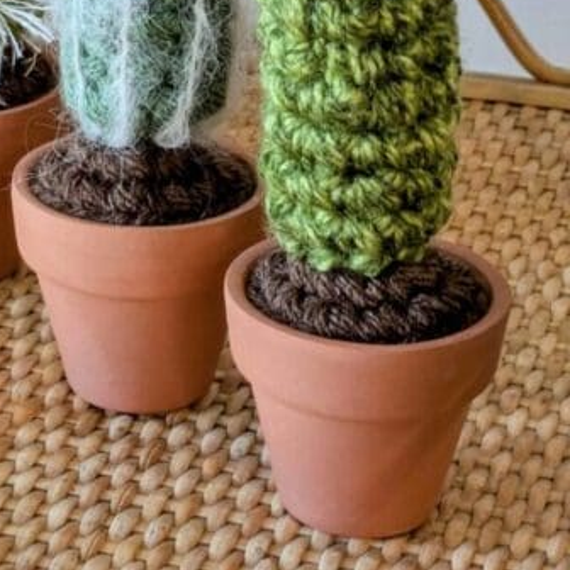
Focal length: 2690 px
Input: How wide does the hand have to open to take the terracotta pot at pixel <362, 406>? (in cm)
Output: Something like 6.6 cm.
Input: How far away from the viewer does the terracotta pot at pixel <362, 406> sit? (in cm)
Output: I'd say 57.1 cm.
